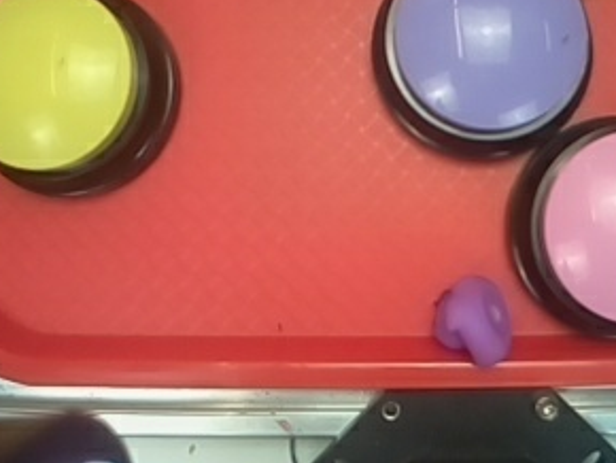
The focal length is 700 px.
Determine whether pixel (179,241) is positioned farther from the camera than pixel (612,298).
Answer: yes
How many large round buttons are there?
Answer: Three
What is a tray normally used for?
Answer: Holding or carrying things
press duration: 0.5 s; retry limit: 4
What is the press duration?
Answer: 0.5 s
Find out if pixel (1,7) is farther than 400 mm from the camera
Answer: no
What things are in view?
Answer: A red tray with yellow, blue-purple and pink buttons on black bases, a small purple object, and a black part with screws below the tray.
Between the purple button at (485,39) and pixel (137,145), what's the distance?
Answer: 139 mm
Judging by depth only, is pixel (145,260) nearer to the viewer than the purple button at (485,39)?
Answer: no
